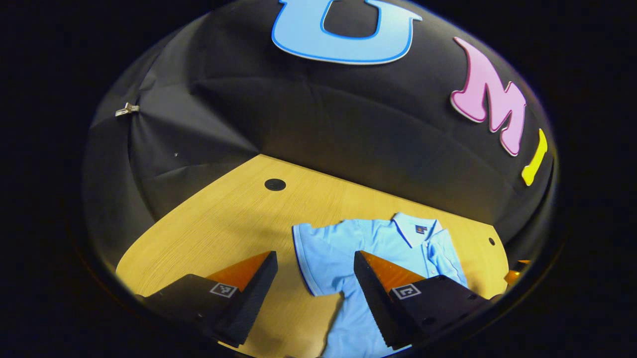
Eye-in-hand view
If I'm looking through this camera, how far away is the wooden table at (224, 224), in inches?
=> 8.9in.
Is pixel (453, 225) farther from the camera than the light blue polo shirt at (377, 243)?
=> Yes.
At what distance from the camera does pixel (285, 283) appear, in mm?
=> 179mm.
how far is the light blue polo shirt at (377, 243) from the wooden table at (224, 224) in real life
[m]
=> 0.289m.
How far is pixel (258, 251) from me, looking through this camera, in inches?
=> 8.1in.
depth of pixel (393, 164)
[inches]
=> 14.7in.
